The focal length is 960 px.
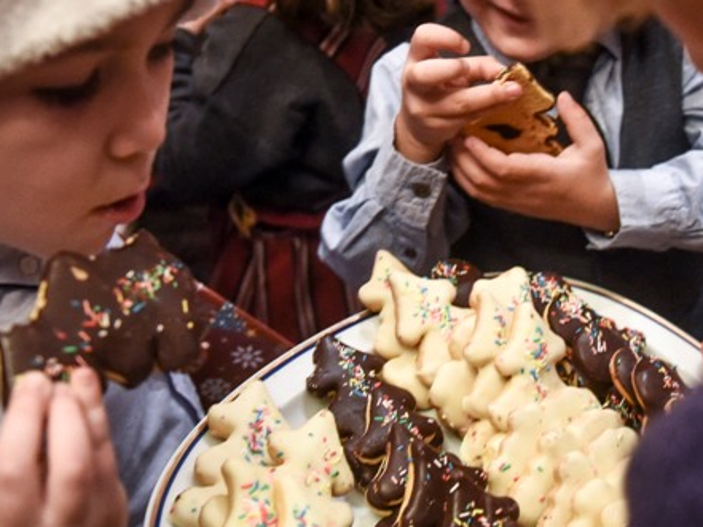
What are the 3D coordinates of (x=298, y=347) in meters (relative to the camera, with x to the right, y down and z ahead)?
(-0.05, 0.09, 1.04)

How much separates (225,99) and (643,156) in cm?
53

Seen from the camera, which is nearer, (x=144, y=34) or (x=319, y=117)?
(x=144, y=34)

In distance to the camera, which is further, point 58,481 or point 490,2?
point 490,2

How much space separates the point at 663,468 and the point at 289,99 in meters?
0.89

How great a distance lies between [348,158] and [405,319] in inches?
9.0

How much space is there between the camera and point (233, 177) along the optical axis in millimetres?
1265

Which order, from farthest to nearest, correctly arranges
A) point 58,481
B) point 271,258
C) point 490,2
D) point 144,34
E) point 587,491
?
point 271,258 > point 490,2 > point 587,491 > point 144,34 > point 58,481

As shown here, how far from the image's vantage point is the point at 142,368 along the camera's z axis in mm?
741

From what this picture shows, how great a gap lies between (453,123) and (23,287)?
1.46 ft

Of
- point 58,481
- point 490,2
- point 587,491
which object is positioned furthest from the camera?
point 490,2

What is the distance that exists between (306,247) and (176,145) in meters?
0.22

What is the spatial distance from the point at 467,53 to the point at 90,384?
24.7 inches

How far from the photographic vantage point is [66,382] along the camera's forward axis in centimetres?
64

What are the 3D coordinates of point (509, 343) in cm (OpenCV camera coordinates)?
(17, 8, 102)

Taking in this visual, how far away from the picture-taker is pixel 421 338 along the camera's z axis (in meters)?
1.04

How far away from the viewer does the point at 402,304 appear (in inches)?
41.2

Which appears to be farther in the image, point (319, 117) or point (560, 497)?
point (319, 117)

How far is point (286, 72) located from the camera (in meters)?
1.21

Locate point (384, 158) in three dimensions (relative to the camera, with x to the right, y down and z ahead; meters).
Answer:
(0.04, -0.12, 1.08)

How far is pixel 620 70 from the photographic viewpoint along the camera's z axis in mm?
1118

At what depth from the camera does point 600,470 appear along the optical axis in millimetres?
911

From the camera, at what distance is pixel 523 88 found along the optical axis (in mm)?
966
